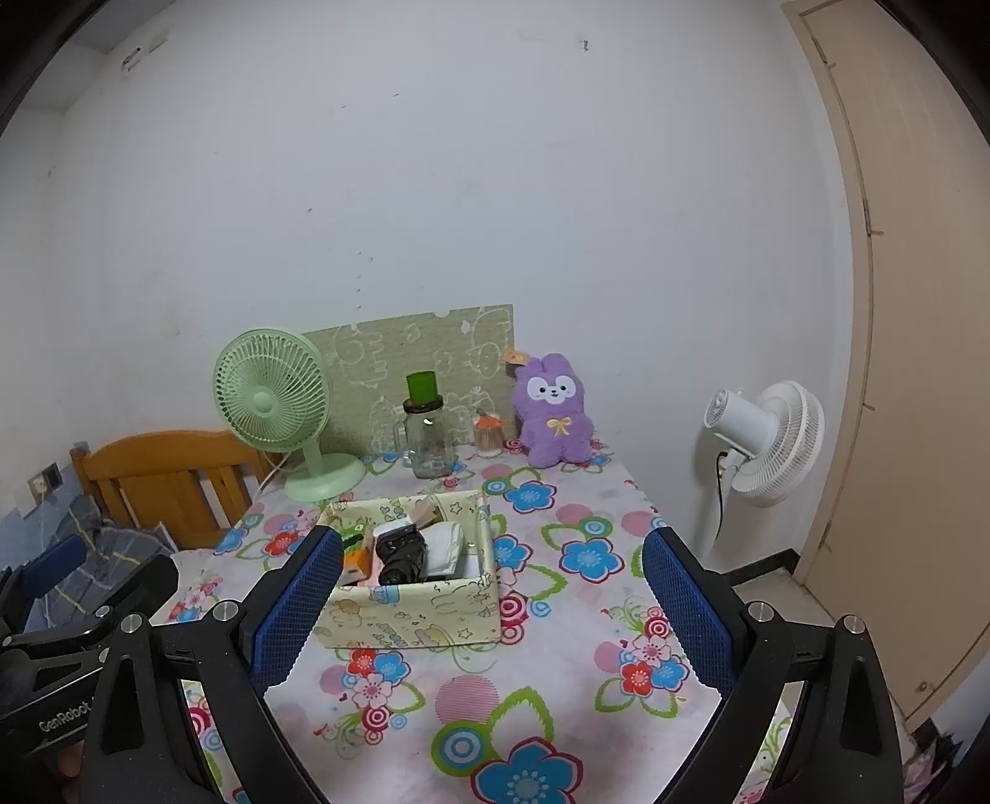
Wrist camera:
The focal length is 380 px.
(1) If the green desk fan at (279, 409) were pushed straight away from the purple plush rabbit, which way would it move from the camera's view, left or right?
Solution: left
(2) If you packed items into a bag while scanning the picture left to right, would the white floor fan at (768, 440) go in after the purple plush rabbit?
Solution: yes
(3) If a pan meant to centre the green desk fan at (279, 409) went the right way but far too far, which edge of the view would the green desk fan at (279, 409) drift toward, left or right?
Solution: right
